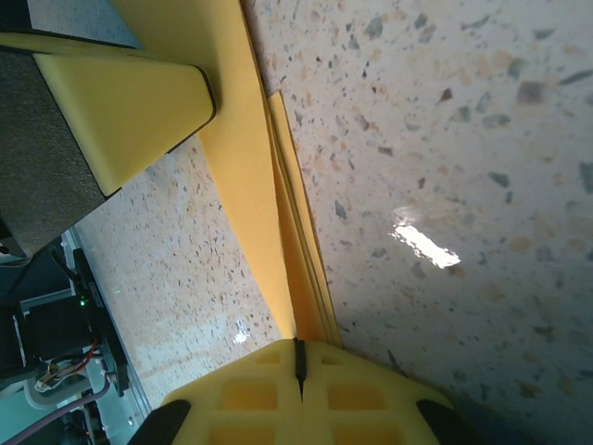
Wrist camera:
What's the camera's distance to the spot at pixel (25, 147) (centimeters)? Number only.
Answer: 8
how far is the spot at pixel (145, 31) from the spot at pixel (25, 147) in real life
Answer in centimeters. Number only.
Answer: 8
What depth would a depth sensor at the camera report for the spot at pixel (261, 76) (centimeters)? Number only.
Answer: 9
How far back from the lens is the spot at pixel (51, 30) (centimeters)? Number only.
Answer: 33
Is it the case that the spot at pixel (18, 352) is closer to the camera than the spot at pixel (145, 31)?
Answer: No.
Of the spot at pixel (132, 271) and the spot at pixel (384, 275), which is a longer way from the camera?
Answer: spot at pixel (132, 271)
